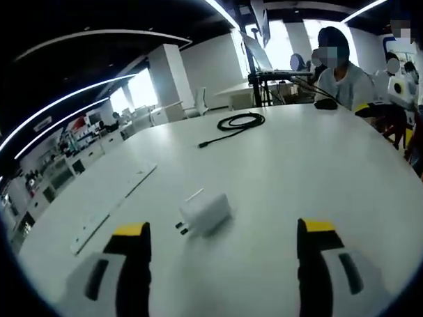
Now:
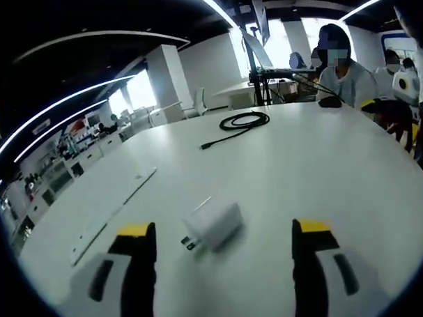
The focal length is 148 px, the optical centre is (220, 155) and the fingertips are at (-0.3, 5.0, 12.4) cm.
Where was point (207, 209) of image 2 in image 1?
[200, 199]
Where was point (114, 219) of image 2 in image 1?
[116, 212]
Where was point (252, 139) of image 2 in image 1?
[248, 139]
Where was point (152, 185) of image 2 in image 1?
[153, 180]
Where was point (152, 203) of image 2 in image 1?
[152, 196]
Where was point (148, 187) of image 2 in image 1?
[148, 181]
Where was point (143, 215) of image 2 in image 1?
[143, 209]
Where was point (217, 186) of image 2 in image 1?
[212, 181]
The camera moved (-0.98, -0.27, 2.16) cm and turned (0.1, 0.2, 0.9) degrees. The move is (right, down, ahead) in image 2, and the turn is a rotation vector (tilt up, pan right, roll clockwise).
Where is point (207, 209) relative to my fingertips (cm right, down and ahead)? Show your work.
In image 1: (200, 199)
Lens distortion: small
With the camera's turn undone = (200, 199) rotated by (-0.1, -0.2, -0.9) degrees = (200, 200)
Shift in y = 200 - 209 = -9 px, too small to triangulate
Depth by eye ≈ 13.0 cm
Right of the camera ≈ -1.2 cm
Down from the camera ≈ 5.0 cm
From the fingertips = (right, down, depth) - fingertips = (-1.2, 5.0, 13.0) - (-0.3, 5.0, 12.4) = (-0.9, 0.0, 0.6) cm
Between the fingers? maybe
